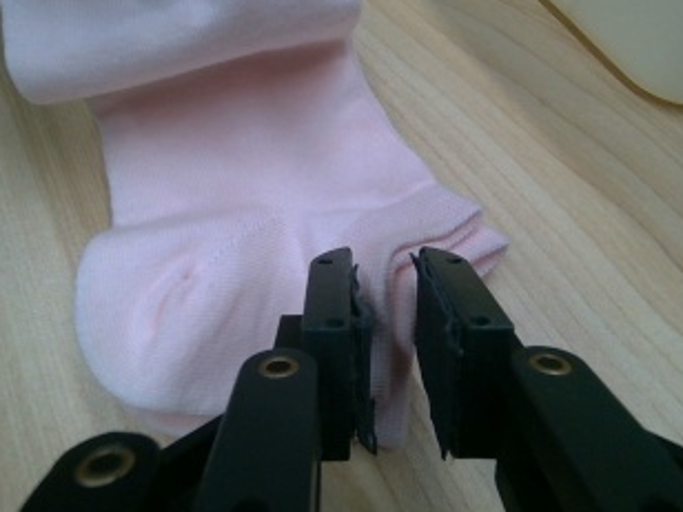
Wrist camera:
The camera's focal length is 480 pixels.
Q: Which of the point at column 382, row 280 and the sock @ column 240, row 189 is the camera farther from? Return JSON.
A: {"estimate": "sock @ column 240, row 189"}
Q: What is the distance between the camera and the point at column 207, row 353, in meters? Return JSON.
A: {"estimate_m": 0.096}
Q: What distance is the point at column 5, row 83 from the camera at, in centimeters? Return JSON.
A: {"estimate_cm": 15.3}
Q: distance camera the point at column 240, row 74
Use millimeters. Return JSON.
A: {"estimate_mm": 130}
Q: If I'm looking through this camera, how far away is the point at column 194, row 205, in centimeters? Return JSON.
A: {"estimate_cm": 11.6}
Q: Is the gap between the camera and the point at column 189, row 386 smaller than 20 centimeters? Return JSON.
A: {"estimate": true}
